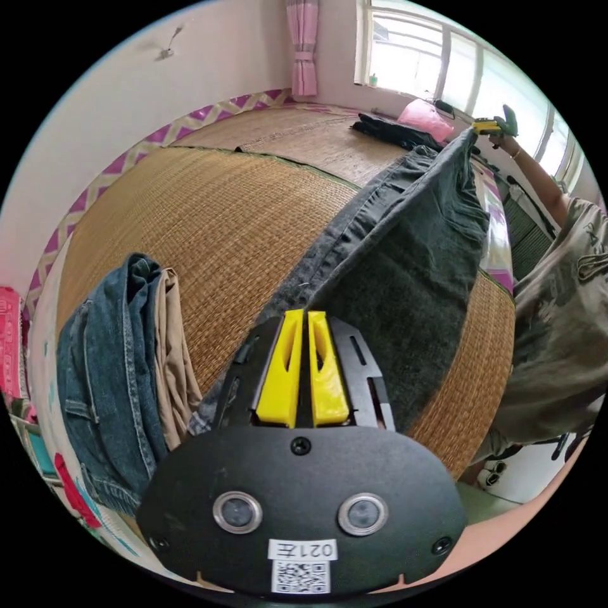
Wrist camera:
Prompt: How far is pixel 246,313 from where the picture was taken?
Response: I'd estimate 25.2 centimetres.

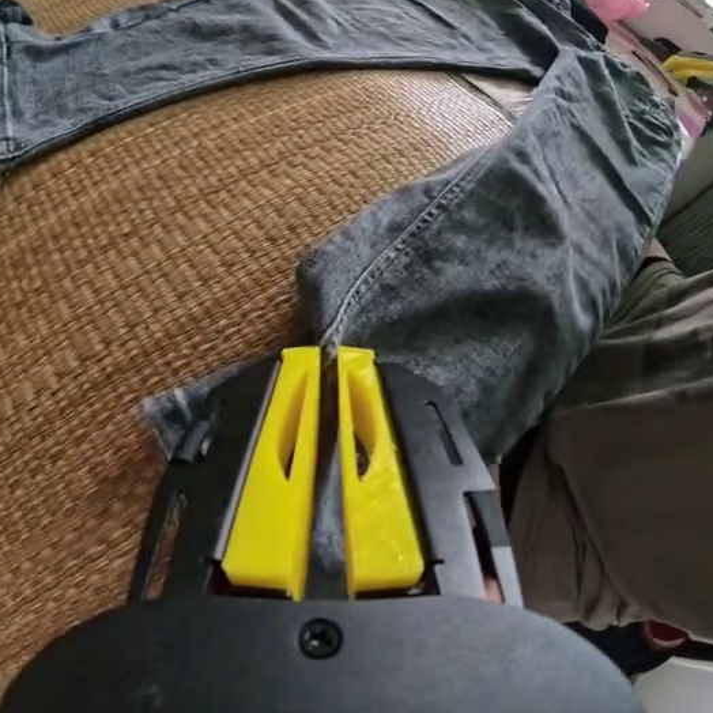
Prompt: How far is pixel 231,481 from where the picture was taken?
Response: I'd estimate 7.6 centimetres.

